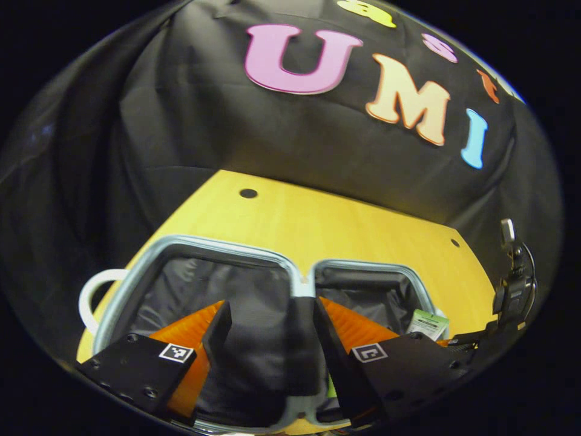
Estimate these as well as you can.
Looking at this photo, what's the depth of point (173, 186)? I need it in centimetres.
Approximately 61.1 centimetres.
closest to cam between point (373, 235) and point (434, 226)?
Point (373, 235).
What depth does the camera see point (187, 297) at? I need it in centimetres.
Approximately 21.6 centimetres.
Check whether the distance from the camera to point (323, 184) exceeds 30 centimetres.
Yes.
What distance separates point (215, 183) from the camera? I need it in centimetres.
Approximately 55.0 centimetres.
What distance is point (196, 209) from the camera at? I need it in centimetres.
Approximately 42.8 centimetres.
What is the Euclidean distance between point (215, 183) and point (173, 186)? I need it in centimetres.
Approximately 21.1 centimetres.
